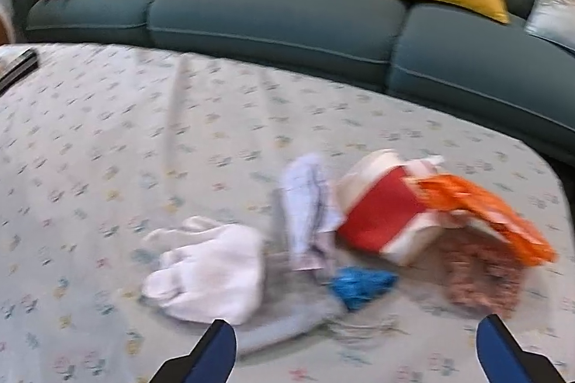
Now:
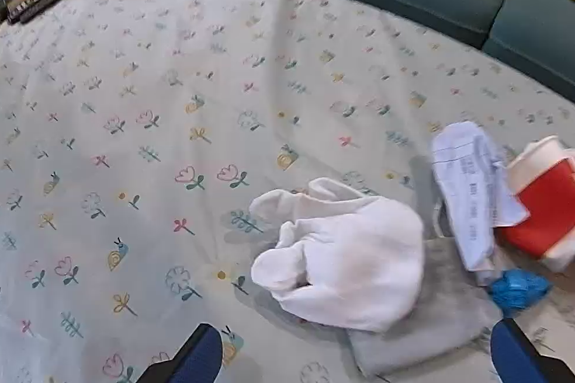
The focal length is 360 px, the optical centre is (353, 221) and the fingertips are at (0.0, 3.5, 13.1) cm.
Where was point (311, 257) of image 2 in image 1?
[183, 274]
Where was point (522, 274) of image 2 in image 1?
[360, 270]
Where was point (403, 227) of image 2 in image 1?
[245, 244]
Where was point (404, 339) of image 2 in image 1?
[258, 329]
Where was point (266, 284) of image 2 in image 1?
[153, 296]
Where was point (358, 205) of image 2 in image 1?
[216, 232]
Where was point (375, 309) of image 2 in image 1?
[229, 306]
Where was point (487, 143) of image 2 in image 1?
[321, 168]
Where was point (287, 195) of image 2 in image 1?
[165, 232]
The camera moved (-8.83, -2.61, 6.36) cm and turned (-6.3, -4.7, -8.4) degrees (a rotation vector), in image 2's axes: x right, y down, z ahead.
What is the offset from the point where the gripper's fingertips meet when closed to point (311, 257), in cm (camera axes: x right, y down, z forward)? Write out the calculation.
In image 1: (183, 274)
Lens distortion: too large to triangulate
Depth: about 19.6 cm
Right of the camera = (x - centre x) * depth / focal length = (311 - 353) * 19.6 / 360 = -2.3 cm
Down from the camera = (y - centre y) * depth / focal length = (257 - 221) * 19.6 / 360 = 2.0 cm
Offset = (right, down, depth) - fingertips = (-2.3, 2.0, 19.6) - (0.0, 3.5, 13.1) = (-2.3, -1.5, 6.5) cm
Between the fingers? no
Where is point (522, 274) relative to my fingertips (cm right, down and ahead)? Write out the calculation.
In image 1: (360, 270)
Lens distortion: too large to triangulate
Depth: about 21.3 cm
Right of the camera: about 10.9 cm
Down from the camera: about 3.4 cm
Offset = (right, down, depth) - fingertips = (10.9, 3.4, 21.3) - (0.0, 3.5, 13.1) = (10.9, -0.1, 8.2) cm
Between the fingers? no
